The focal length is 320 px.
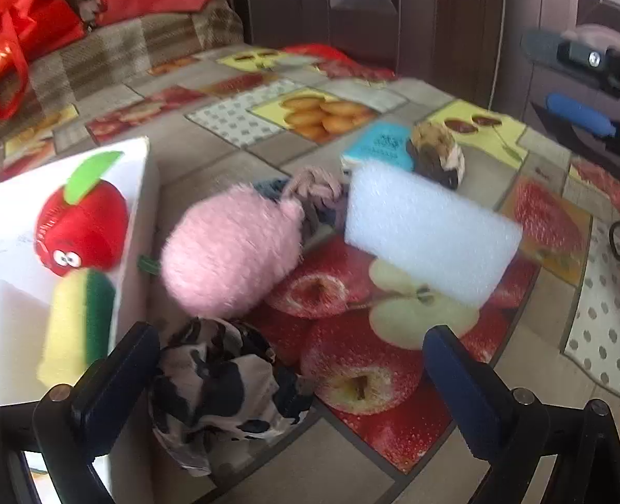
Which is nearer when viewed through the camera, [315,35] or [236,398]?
[236,398]

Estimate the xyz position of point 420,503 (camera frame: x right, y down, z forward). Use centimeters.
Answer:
(4.7, 10.3, 9.5)

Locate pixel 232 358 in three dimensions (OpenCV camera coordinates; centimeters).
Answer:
(-2.9, 4.1, 11.5)

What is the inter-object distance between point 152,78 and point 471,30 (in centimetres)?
57.1

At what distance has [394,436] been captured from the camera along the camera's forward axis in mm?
118

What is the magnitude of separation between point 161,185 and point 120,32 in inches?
22.61

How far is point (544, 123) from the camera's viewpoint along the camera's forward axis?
470 mm

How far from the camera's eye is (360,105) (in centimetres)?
34.1

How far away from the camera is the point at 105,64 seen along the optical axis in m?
0.51

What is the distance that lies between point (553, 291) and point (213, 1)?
2.709 feet

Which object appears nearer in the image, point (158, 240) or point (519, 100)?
point (158, 240)

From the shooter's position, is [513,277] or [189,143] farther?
[189,143]

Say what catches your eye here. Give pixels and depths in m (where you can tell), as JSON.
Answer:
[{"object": "red apple plush", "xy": [84, 224], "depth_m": 0.145}, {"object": "crumpled black-and-white cloth", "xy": [217, 385], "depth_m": 0.098}, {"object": "smaller grey-pink rope", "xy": [315, 185]}, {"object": "yellow-green sponge", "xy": [79, 317], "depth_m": 0.104}, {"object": "pink plush", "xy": [232, 255], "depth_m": 0.136}, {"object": "white tray", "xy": [142, 182], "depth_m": 0.175}]

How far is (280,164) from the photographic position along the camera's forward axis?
0.26 meters

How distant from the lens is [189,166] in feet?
0.86

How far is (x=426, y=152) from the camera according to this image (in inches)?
7.73

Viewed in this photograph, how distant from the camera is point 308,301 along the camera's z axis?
0.16 meters

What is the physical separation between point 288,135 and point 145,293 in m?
0.21
